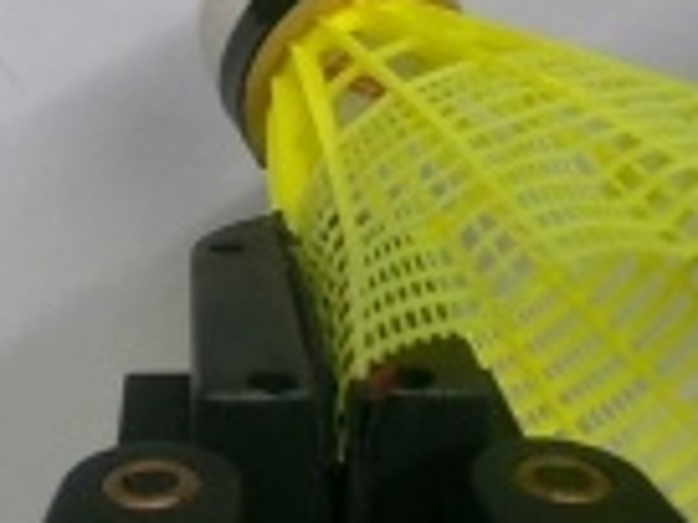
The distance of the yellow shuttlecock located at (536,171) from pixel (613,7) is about 92 mm.
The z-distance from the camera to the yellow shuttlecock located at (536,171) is 95 mm.
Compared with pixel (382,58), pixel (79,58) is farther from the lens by 59 mm.
